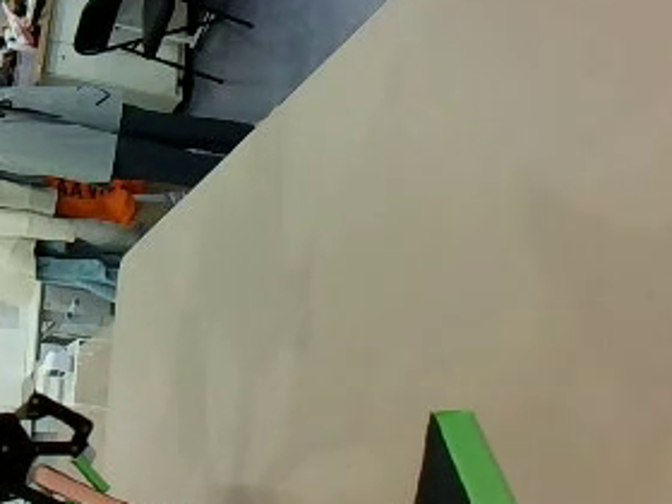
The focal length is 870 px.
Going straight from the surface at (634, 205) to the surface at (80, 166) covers 2716 mm.
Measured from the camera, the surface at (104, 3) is 3682 mm away.
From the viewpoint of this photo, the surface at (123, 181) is 3039 mm away.
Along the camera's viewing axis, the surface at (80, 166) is 2865 mm out.
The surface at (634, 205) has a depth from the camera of 350 mm.
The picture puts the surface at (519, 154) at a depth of 427 mm.
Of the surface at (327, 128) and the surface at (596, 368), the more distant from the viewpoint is the surface at (327, 128).
